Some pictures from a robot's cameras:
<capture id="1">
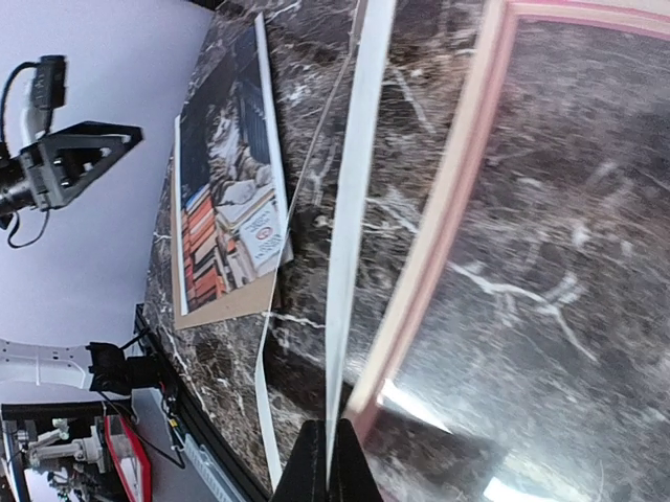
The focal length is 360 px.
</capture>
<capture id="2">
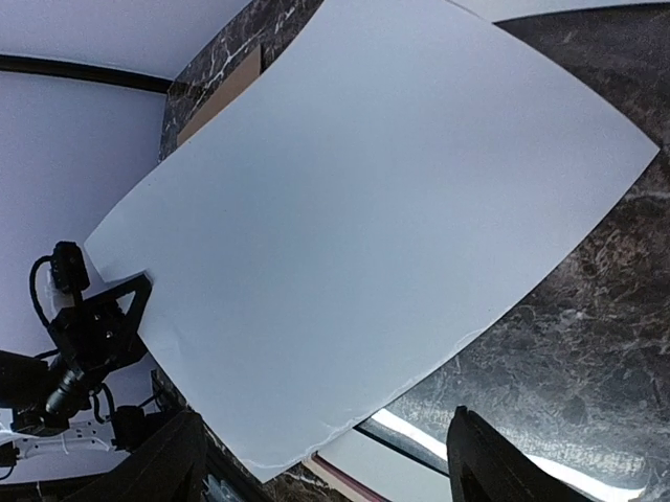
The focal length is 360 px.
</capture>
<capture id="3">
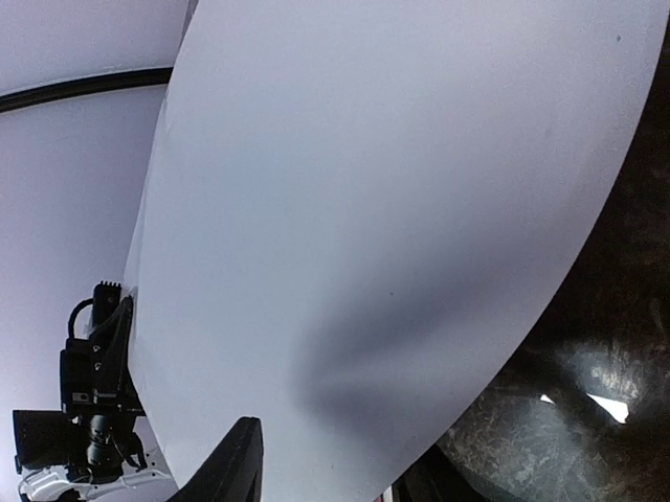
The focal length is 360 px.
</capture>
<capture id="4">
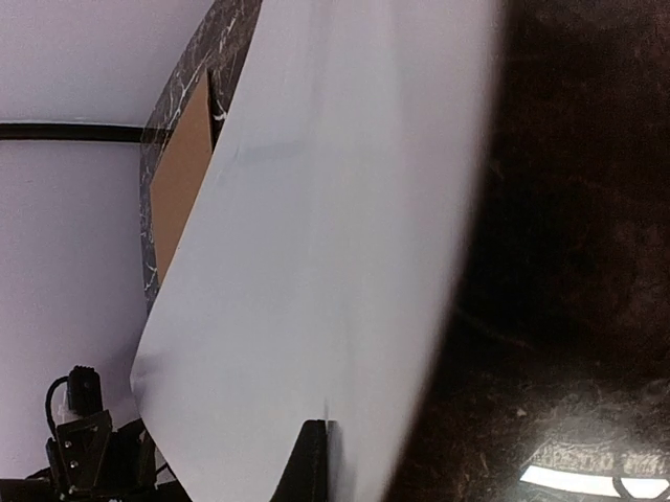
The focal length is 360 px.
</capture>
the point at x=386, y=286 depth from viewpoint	6in
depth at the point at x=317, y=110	8in
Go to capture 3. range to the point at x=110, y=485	16in
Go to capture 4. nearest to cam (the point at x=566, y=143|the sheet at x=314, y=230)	The point at x=566, y=143
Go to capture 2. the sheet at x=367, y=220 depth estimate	10in
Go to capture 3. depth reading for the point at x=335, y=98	5in
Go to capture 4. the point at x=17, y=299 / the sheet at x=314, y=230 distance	29in
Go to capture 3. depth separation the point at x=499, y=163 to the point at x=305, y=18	2in
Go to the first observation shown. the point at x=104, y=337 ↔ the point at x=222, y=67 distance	26in
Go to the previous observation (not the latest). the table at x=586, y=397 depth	3in
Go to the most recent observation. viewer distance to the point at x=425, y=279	6in
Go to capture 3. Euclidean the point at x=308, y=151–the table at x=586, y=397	5in
